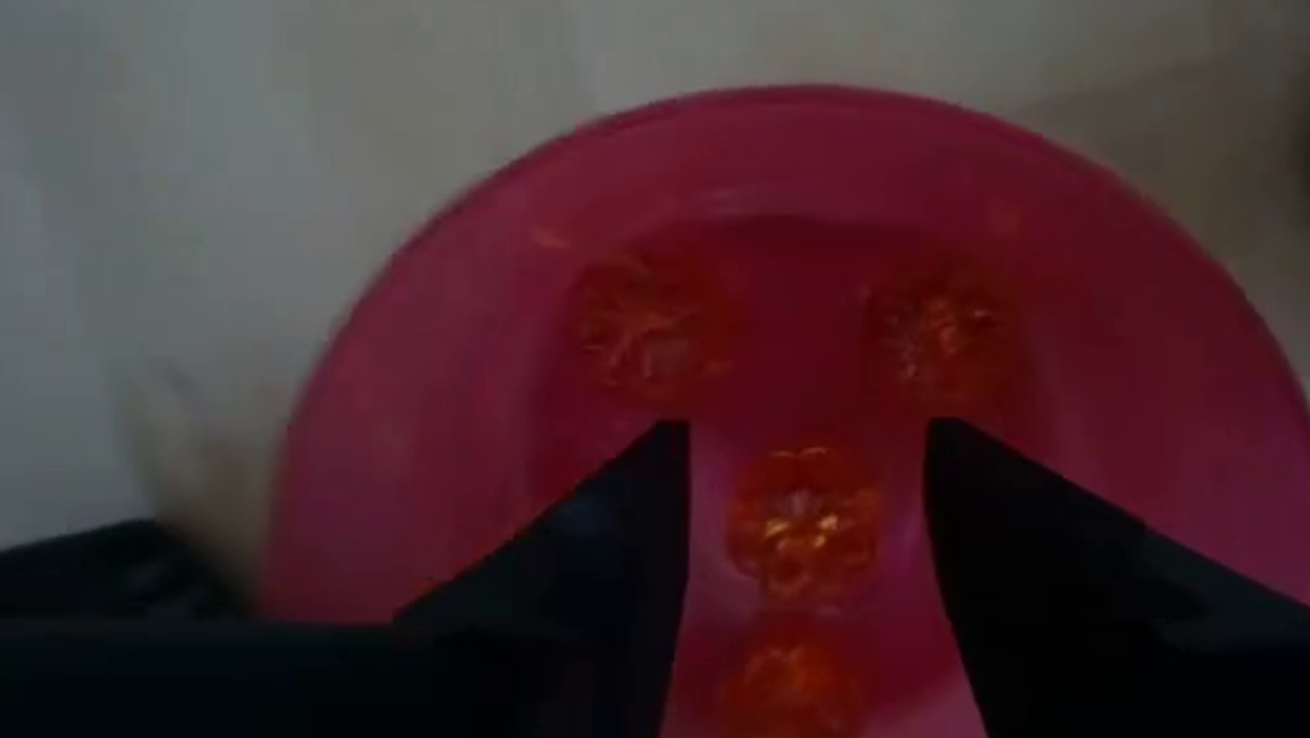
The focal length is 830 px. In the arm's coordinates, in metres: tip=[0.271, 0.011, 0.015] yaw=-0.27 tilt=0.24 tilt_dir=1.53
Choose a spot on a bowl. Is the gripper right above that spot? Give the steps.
Bowl: pixel (782, 515)
Going straight down, the gripper lands at: (791, 410)
Error right in the image: about -0.002 m
Error up in the image: about -0.017 m
Image right, in the arm's axes = (cos(yaw), sin(yaw)) = (cos(-0.27), sin(-0.27)) = (0.964, -0.267)
Image up, in the arm's axes = (-sin(yaw), cos(yaw)) = (0.267, 0.964)
Move = error right * image right + error up * image up = -0.002 * (0.964, -0.267) + (-0.017) * (0.267, 0.964) = (-0.006, -0.016) m
New position = tip + move = (0.271, 0.011) + (-0.006, -0.016) = (0.265, -0.005) m
Distance to move = sqrt((-0.006)^2 + (-0.016)^2) = 0.017 m
Lined up (within 0.02 m)? 0.017 < 0.02, so yes
